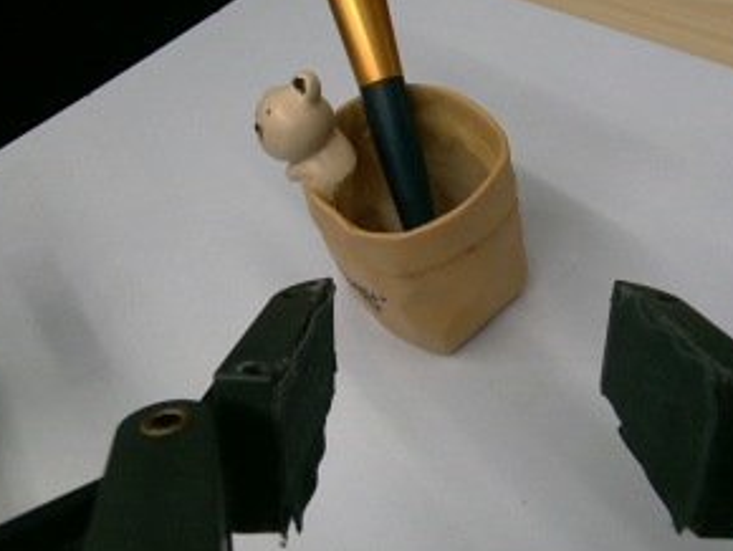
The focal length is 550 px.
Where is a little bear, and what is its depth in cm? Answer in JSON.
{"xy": [299, 137], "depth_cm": 17.6}
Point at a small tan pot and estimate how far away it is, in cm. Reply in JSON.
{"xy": [438, 274], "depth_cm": 18.0}
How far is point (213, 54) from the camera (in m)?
0.415
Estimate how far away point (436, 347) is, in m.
0.217
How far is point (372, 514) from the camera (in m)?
0.196
